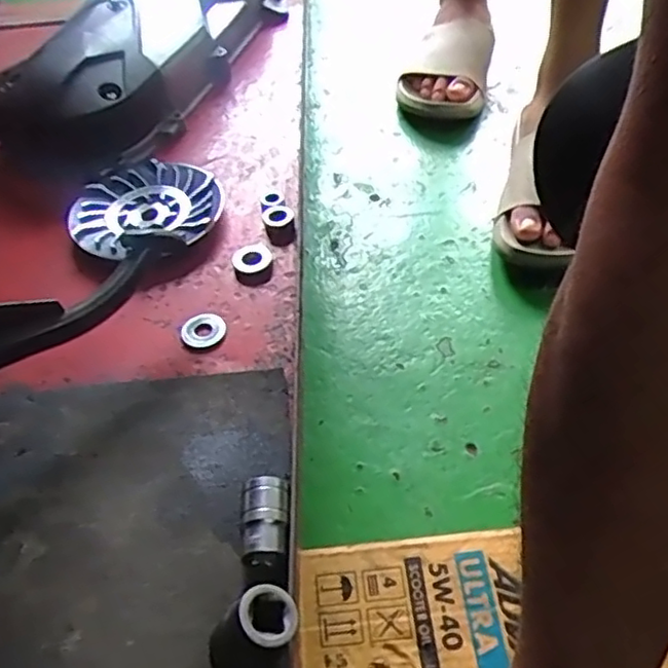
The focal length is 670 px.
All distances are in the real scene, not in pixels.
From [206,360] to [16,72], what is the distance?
31.4 cm

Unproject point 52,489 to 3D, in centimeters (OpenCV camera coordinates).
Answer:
(-15.2, 8.4, 36.3)

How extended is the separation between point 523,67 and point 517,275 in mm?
438

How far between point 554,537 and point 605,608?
0.033 metres

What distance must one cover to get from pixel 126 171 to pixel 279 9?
0.310 metres

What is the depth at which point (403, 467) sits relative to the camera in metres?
0.532

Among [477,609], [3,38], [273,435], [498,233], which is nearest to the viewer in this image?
[273,435]

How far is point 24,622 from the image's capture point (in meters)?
0.305

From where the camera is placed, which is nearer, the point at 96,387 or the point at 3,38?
the point at 96,387

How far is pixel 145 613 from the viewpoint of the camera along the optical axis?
11.81 inches

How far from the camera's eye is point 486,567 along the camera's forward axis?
458mm

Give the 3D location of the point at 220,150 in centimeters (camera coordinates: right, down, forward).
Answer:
(-9.9, -15.9, 58.4)

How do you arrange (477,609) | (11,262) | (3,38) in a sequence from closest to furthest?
(477,609) < (11,262) < (3,38)

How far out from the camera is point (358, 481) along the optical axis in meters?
0.526

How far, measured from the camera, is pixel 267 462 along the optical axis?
373 mm

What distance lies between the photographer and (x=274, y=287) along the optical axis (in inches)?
18.58

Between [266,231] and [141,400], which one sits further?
[266,231]

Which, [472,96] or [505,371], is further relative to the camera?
[472,96]

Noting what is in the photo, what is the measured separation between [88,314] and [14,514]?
0.373 feet

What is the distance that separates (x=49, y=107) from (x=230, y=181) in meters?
0.150

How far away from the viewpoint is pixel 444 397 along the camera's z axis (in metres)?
0.573

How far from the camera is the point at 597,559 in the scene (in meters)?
0.246

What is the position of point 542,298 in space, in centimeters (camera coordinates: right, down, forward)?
(19.7, -3.4, 63.6)
